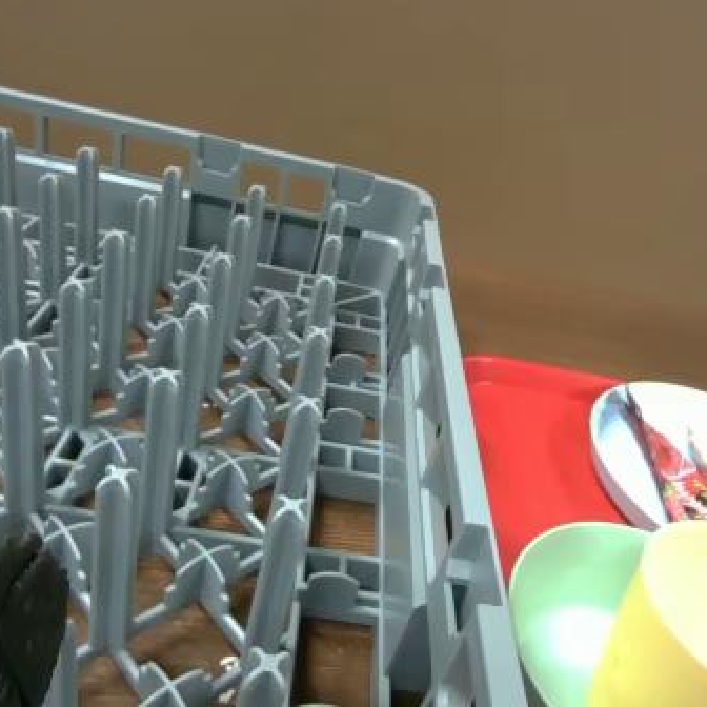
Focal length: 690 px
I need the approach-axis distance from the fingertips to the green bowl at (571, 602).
Counting only the direction the gripper points, the green bowl at (571, 602) is ahead of the jaw tips by 5.8 in.
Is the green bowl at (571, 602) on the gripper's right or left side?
To center on the green bowl at (571, 602), the arm must translate right.
